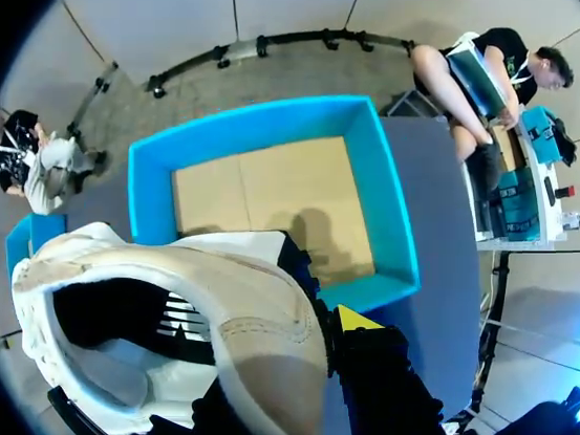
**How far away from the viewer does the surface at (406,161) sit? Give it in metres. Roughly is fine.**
0.43 metres.

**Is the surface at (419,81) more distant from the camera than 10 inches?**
Yes.

